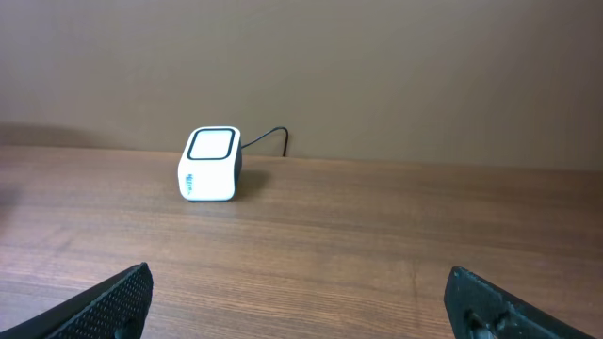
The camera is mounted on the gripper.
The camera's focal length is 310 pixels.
[INFO] lateral correction for the scanner seen at 209,164: left
[INFO] end effector to the scanner seen at 209,164 axial: 367 mm
